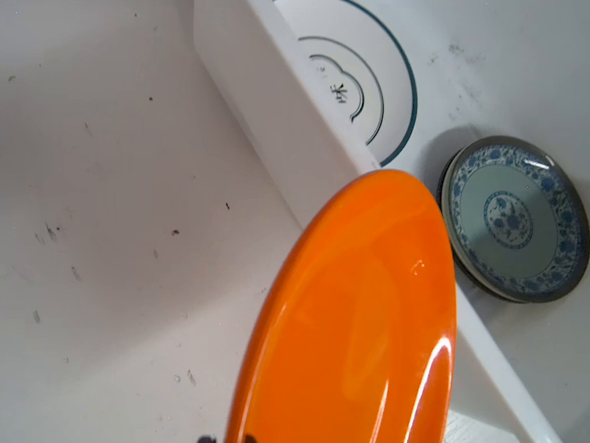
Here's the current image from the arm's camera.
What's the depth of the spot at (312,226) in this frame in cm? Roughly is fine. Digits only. 11
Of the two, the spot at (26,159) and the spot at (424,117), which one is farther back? spot at (424,117)
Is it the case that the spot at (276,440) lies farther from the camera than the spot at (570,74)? No.
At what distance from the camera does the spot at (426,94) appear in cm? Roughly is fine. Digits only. 45
